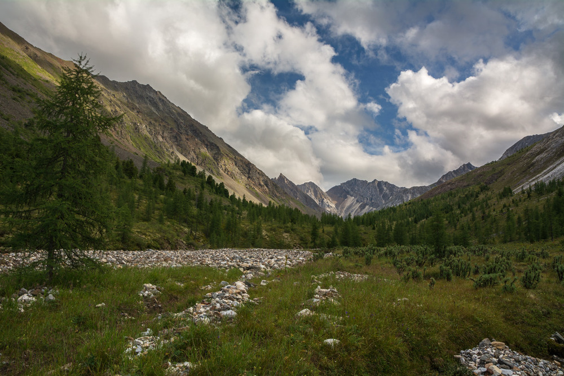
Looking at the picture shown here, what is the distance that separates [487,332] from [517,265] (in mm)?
19433

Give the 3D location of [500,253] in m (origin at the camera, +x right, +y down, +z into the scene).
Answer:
(29.34, 8.78, 31.28)

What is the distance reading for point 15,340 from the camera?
202 inches

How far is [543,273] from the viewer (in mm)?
17469

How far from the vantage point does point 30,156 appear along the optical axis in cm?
938

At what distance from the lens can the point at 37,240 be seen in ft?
29.4

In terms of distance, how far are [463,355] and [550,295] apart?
921 centimetres

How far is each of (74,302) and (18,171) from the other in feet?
18.4

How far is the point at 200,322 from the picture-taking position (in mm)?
6355

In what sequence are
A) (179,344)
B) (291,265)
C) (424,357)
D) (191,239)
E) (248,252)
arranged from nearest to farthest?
(179,344), (424,357), (291,265), (248,252), (191,239)

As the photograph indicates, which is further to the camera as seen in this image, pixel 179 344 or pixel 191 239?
pixel 191 239

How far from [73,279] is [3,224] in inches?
128

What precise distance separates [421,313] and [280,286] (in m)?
5.86

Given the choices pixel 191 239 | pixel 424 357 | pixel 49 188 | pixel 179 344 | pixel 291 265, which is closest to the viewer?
pixel 179 344

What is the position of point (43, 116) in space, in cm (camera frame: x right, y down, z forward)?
(-975, -291, 954)

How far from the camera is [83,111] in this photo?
10070 millimetres

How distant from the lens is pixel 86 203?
9.62 metres

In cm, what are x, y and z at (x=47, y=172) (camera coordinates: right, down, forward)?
(-933, -61, 928)

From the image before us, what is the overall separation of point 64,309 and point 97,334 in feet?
9.81

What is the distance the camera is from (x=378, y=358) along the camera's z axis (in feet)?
19.8

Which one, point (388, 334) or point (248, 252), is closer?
point (388, 334)

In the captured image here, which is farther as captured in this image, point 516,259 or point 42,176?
point 516,259

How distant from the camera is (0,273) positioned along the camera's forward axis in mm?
9578
